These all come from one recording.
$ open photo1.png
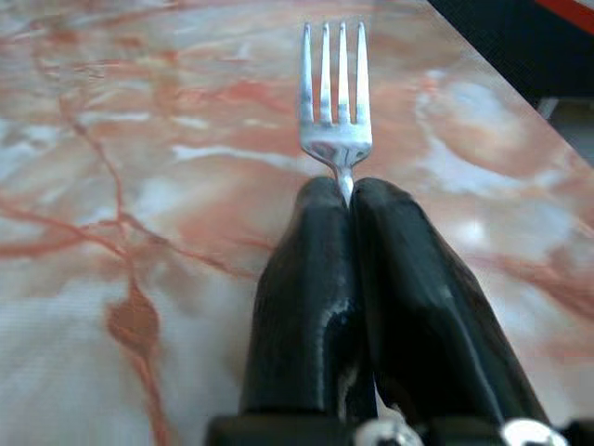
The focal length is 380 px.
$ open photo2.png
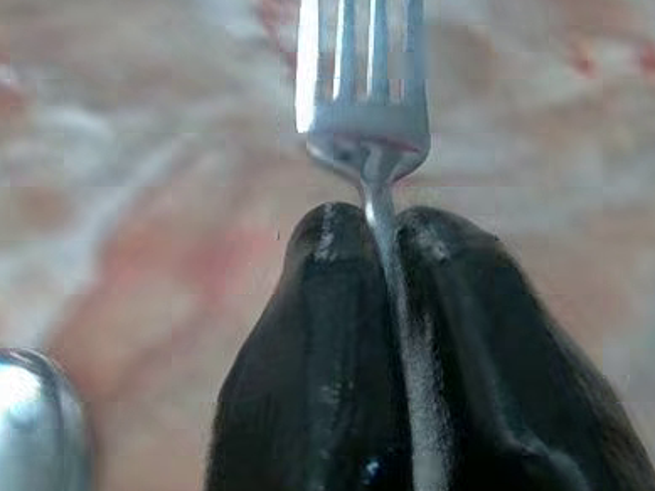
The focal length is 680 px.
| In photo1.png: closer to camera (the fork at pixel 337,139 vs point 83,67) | The fork at pixel 337,139. |
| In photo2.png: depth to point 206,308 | 17.9 cm. |
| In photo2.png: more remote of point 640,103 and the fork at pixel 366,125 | Point 640,103. |
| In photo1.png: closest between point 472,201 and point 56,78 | Point 472,201. |
